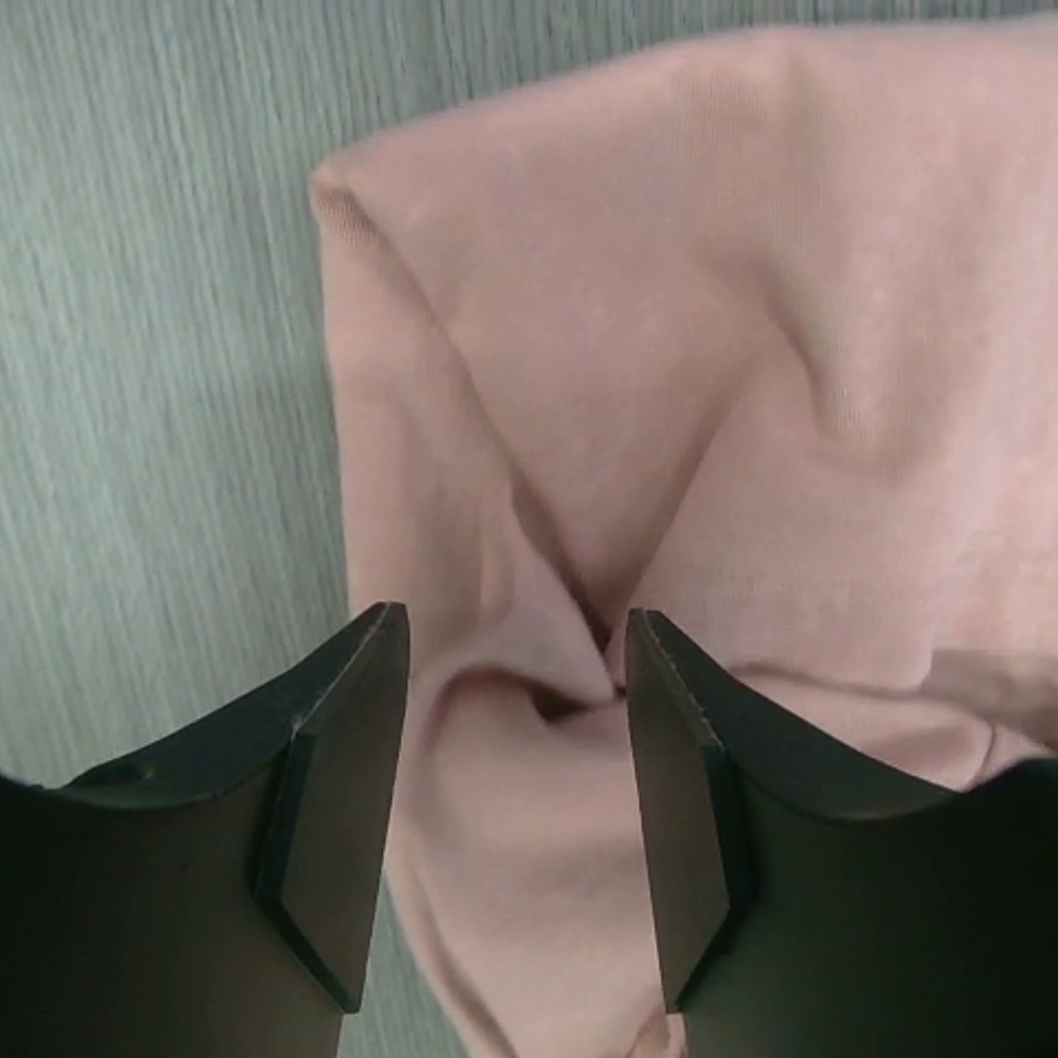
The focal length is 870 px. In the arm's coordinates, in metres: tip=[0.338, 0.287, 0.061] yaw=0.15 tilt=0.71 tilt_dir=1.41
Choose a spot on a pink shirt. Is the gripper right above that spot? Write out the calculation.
Pink shirt: pixel (812, 331)
Where the gripper would land: (477, 586)
Gap right in the image ≈ 0.065 m
Gap up in the image ≈ 0.052 m
Image right, in the arm's axes = (cos(yaw), sin(yaw)) = (cos(0.15), sin(0.15)) = (0.989, 0.149)
Image up, in the arm's axes = (-sin(yaw), cos(yaw)) = (-0.149, 0.989)
Move = gap right · image right + gap up · image up = 0.065 · (0.989, 0.149) + 0.052 · (-0.149, 0.989) = (0.057, 0.061) m
New position = tip + move = (0.338, 0.287) + (0.057, 0.061) = (0.395, 0.348) m
Length of the move = √(0.057² + 0.061²) = 0.083 m
Lined up (within 0.02 m)? 0.083 ≥ 0.02, so no
